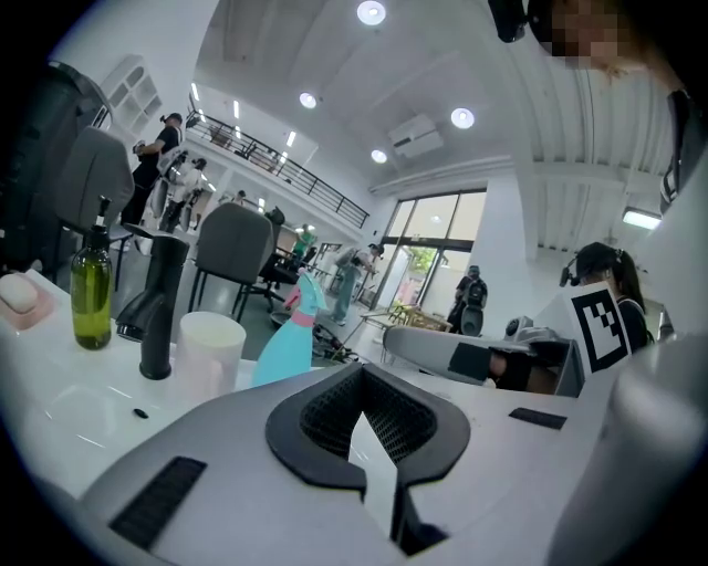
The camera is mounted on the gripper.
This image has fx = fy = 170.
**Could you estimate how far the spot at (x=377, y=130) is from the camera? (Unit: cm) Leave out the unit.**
414.6

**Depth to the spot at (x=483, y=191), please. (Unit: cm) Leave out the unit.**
355.4

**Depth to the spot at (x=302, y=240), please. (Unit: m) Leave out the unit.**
4.235

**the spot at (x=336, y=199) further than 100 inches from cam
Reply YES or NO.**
YES

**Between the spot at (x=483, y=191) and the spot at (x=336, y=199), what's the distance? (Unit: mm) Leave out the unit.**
4861

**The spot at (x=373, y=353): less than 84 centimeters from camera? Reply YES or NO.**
NO

